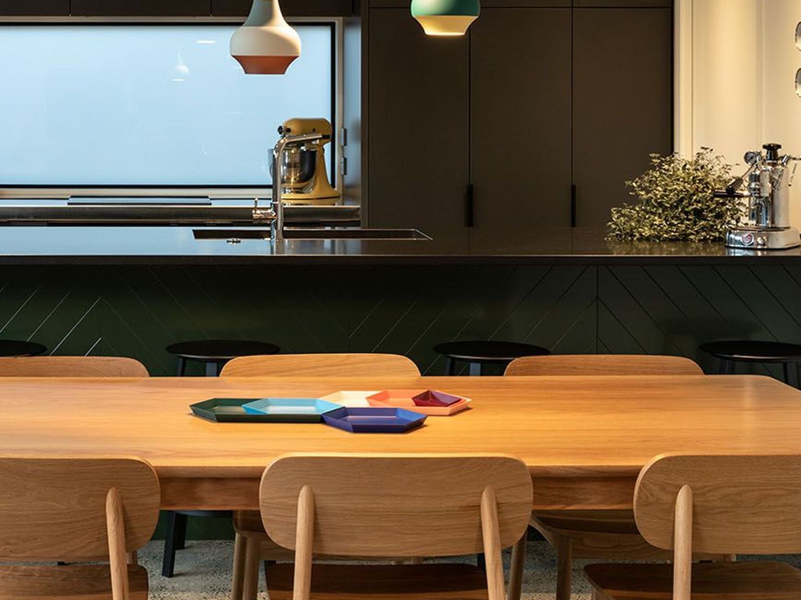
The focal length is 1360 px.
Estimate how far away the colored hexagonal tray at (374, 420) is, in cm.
274.2
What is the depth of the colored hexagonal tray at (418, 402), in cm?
293.4
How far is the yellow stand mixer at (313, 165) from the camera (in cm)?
639.8
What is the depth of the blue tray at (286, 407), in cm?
287.1
